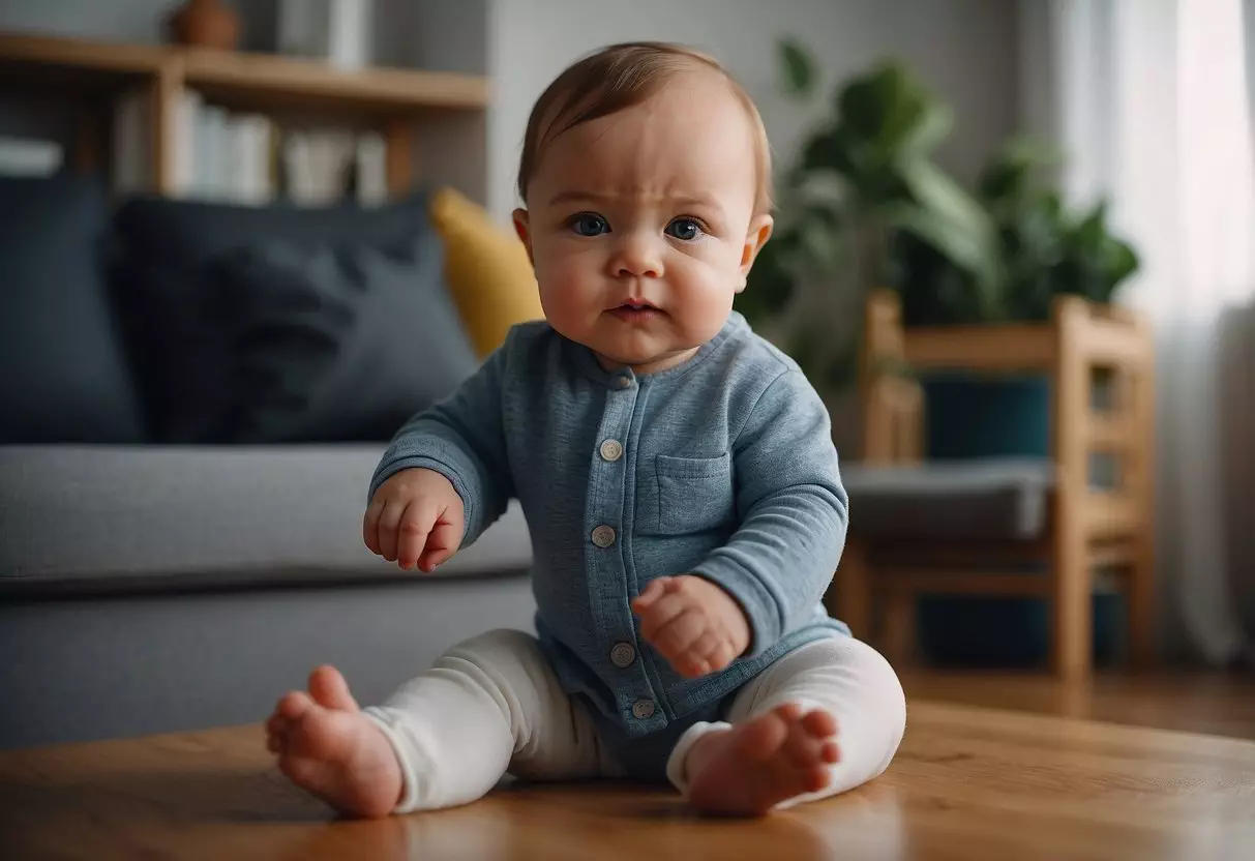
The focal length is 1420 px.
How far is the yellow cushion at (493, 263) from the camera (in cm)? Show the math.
Endpoints: (440, 189), (502, 343)
True size ≈ 24.6 cm
Size in the image = √((502 − 440)² + (343 − 189)²) = 166 px
Distance from the camera = focal length × true size / size in the image = 1420 × 24.6 / 166 = 210.4 cm
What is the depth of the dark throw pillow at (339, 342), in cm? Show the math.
Endpoints: (222, 339), (467, 339)
True size ≈ 31.9 cm
Size in the image = 467 − 222 = 245 px
Distance from the camera = focal length × true size / size in the image = 1420 × 31.9 / 245 = 184.9 cm
